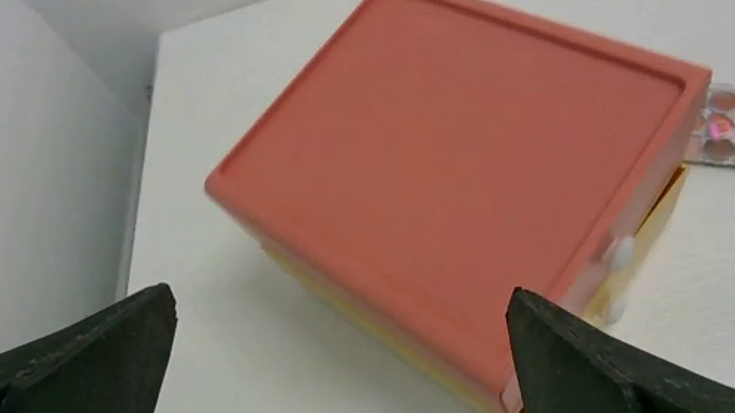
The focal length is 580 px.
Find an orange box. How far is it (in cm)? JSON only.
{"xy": [468, 150], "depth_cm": 29.2}
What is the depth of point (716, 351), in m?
0.348
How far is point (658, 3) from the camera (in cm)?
47.4
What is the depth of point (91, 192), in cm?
65.0
